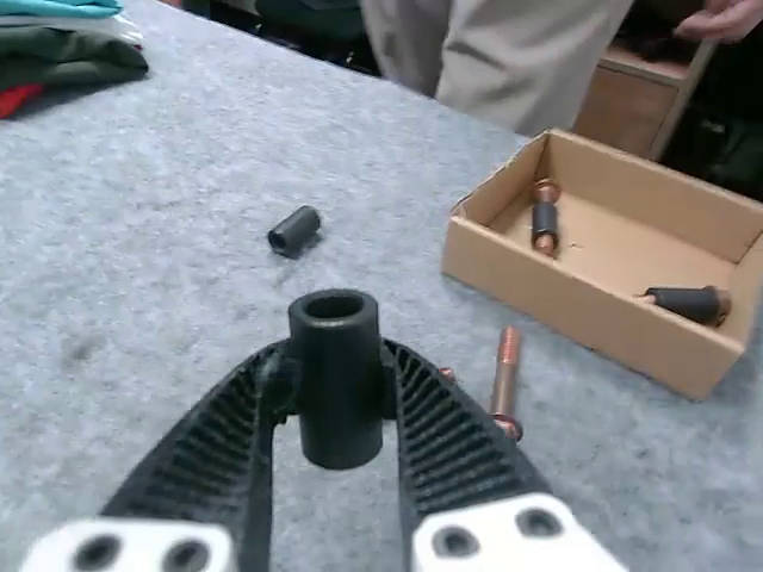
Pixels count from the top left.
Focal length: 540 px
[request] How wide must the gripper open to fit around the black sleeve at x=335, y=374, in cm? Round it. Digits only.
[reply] 2
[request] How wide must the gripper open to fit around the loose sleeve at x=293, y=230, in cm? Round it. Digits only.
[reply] 2
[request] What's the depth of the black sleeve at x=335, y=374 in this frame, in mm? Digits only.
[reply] 120
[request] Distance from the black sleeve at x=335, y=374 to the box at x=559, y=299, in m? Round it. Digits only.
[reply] 0.19
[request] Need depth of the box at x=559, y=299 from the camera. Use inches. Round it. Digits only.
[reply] 11
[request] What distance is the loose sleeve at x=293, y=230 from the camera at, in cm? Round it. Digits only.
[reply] 31
